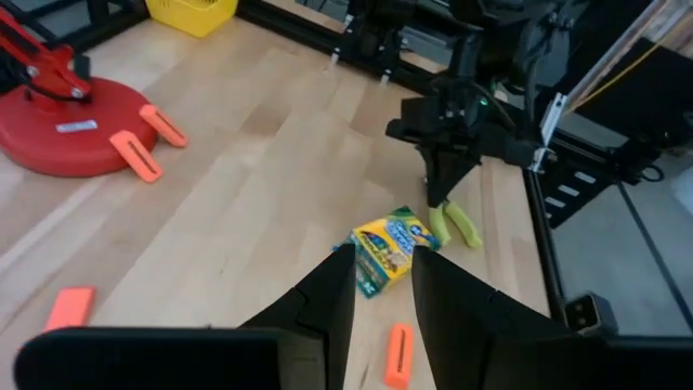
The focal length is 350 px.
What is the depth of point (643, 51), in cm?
269.0
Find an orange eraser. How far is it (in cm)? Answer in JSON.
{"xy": [70, 308], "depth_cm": 27.8}
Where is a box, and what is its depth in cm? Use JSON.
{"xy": [386, 238], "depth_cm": 41.2}
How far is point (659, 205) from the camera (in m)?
2.601
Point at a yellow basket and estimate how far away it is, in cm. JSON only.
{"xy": [196, 16], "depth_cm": 56.2}
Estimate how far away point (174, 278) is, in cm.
33.0
